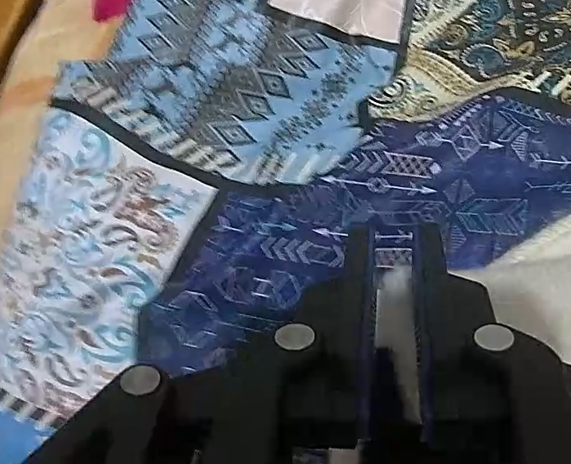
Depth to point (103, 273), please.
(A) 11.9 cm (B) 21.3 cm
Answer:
(B)
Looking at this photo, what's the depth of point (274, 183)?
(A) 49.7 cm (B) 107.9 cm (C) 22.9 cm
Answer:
(C)
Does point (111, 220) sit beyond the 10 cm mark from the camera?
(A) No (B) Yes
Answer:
(B)
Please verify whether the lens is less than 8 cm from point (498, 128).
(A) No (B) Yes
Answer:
(A)
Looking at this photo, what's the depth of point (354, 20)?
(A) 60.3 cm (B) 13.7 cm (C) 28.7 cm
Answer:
(C)
